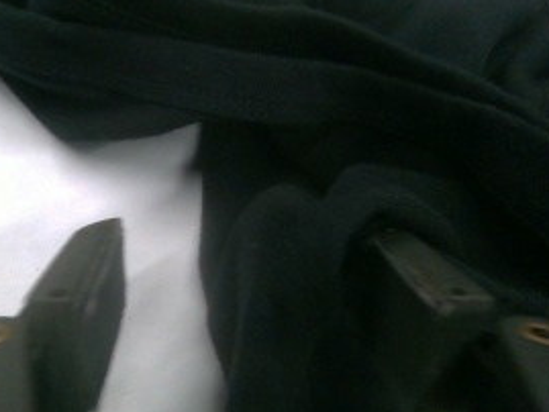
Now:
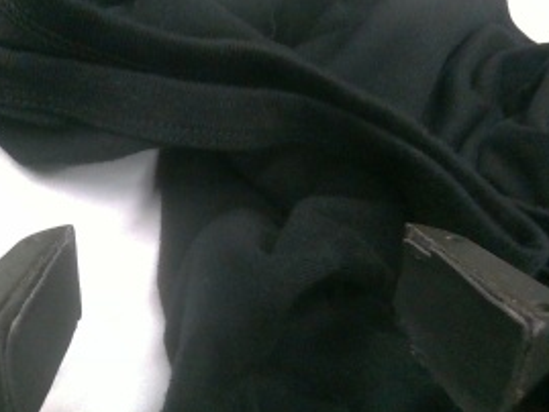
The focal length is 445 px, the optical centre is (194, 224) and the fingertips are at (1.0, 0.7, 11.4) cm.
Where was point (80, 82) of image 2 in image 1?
[130, 53]
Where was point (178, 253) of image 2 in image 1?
[220, 237]
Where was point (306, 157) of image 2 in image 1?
[356, 136]
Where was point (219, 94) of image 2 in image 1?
[275, 65]
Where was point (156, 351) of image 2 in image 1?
[197, 335]
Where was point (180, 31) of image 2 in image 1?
out of view
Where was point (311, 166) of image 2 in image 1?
[361, 150]
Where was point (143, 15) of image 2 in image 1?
out of view
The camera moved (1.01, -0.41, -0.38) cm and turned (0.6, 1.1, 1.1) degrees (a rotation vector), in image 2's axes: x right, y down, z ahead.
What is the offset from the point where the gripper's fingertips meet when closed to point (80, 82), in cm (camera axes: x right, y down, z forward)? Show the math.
In image 1: (130, 53)
Lens distortion: small
Without the rotation = (130, 53) rotated by (-0.6, -1.1, -1.1) degrees = (118, 59)
Disparity in x = 118 - 80 = 38 px
Pixels from centre = 118 - 194 = -76 px
Depth = (focal length · move right - pixels from centre · move ahead) / disparity = (445 · 1.01 - (-76) · (-0.38)) / 38 = (449.45 - 28.88) / 38 = 420.57 / 38 = 11.1 cm
Right of the camera = (x - centre x) · depth / focal length = (80 - 194) · 11.1 / 445 = -2.8 cm
Down from the camera = (y - centre y) · depth / focal length = (82 - 224) · 11.1 / 445 = -3.5 cm
Offset = (right, down, depth) - fingertips = (-2.8, -3.5, 11.1) - (1.0, 0.7, 11.4) = (-3.8, -4.2, -0.3) cm
If I closed now, would that point be between the fingertips? no
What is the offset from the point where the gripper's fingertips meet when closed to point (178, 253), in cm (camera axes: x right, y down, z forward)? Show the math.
In image 1: (220, 237)
Lens distortion: small
Without the rotation = (220, 237) rotated by (-0.6, -1.1, -1.1) degrees = (212, 241)
Disparity in x = 212 - 178 = 34 px
Pixels from centre = 212 - 194 = 18 px
Depth = (focal length · move right - pixels from centre · move ahead) / disparity = (445 · 1.01 - 18 · (-0.38)) / 34 = (449.45 - (-6.84)) / 34 = 456.29 / 34 = 13.4 cm
Right of the camera = (x - centre x) · depth / focal length = (178 - 194) · 13.4 / 445 = -0.5 cm
Down from the camera = (y - centre y) · depth / focal length = (253 - 224) · 13.4 / 445 = 0.9 cm
Offset = (right, down, depth) - fingertips = (-0.5, 0.9, 13.4) - (1.0, 0.7, 11.4) = (-1.5, 0.2, 2.0) cm
If I closed now, would that point be between the fingertips? no
